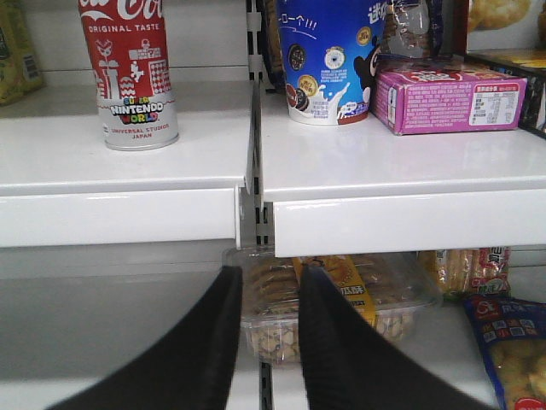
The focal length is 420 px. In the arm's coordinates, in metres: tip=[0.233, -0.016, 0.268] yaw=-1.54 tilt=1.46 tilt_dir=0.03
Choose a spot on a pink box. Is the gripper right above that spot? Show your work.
Pink box: pixel (449, 99)
Where the gripper would land: (274, 335)
Offset right in the picture: about 0.122 m
Offset up in the picture: about 0.190 m
Picture right, in the arm's axes = (cos(yaw), sin(yaw)) = (cos(-1.54), sin(-1.54)) = (0.031, -1.000)
Picture up, in the arm's axes = (-sin(yaw), cos(yaw)) = (1.000, 0.031)
Move = offset right * picture right + offset up * picture up = 0.122 * (0.031, -1.000) + 0.190 * (1.000, 0.031) = (0.194, -0.116) m
Goal = tip + move = (0.233, -0.016) + (0.194, -0.116) = (0.427, -0.132) m
Distance to move = sqrt(0.194^2 + (-0.116)^2) = 0.226 m
Lined up (within 0.02 m)? 0.226 >= 0.02, so no
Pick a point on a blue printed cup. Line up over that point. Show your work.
Blue printed cup: pixel (328, 61)
Where the gripper would land: (274, 335)
Offset right in the picture: about 0.044 m
Offset up in the picture: about 0.227 m
Picture right, in the arm's axes = (cos(yaw), sin(yaw)) = (cos(-1.54), sin(-1.54)) = (0.031, -1.000)
Picture up, in the arm's axes = (-sin(yaw), cos(yaw)) = (1.000, 0.031)
Move = offset right * picture right + offset up * picture up = 0.044 * (0.031, -1.000) + 0.227 * (1.000, 0.031) = (0.228, -0.037) m
Goal = tip + move = (0.233, -0.016) + (0.228, -0.037) = (0.461, -0.053) m
Distance to move = sqrt(0.228^2 + (-0.037)^2) = 0.231 m
Lined up before moving (within 0.02 m)? 0.231 >= 0.02, so no
